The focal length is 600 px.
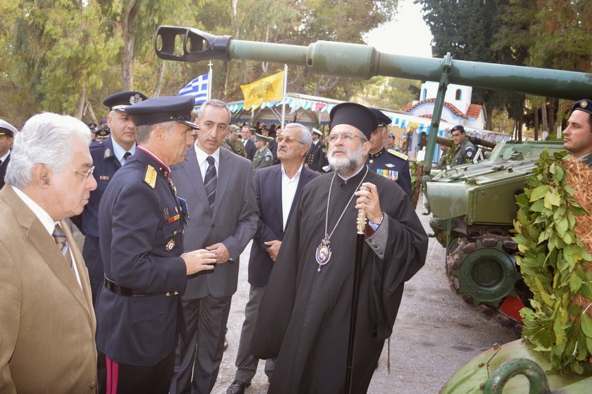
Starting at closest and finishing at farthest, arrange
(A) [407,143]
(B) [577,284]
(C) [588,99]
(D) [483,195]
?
(B) [577,284] < (C) [588,99] < (D) [483,195] < (A) [407,143]

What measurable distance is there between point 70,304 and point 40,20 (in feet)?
80.3

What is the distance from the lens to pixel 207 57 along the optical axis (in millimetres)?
5004

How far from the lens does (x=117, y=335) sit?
308 cm

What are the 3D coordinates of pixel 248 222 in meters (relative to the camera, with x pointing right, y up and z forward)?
(-0.36, -0.19, 4.49)

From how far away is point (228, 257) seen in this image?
408 cm

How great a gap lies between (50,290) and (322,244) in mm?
1951

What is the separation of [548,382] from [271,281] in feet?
5.98

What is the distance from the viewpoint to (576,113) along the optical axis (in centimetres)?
462

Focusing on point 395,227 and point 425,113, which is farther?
point 425,113

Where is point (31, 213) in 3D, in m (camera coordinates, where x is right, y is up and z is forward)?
(-0.93, -0.06, 2.07)

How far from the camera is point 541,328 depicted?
2737 millimetres

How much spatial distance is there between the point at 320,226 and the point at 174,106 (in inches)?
48.1

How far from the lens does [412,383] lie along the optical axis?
5279mm

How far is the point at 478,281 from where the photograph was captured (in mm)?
6287

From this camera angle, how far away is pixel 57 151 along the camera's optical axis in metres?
2.16

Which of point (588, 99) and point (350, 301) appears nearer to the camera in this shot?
point (350, 301)

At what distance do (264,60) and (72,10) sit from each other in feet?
72.0

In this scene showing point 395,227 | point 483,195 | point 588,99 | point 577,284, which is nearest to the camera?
point 577,284

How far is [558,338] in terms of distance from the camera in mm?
2524

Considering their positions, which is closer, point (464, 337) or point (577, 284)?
point (577, 284)

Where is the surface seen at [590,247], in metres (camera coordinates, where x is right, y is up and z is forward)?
(1.20, -0.21, 2.46)

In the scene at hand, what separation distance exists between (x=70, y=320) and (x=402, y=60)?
3.57 m
